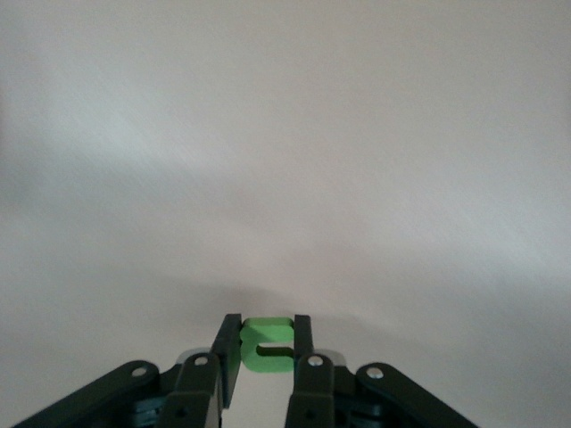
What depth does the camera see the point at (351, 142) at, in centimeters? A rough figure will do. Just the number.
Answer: 19
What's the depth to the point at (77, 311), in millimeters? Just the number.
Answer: 202
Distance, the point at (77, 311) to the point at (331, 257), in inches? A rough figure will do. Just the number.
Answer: 6
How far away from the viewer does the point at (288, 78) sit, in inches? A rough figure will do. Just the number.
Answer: 8
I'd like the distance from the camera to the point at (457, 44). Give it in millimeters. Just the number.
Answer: 190
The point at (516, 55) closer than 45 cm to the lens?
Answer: yes
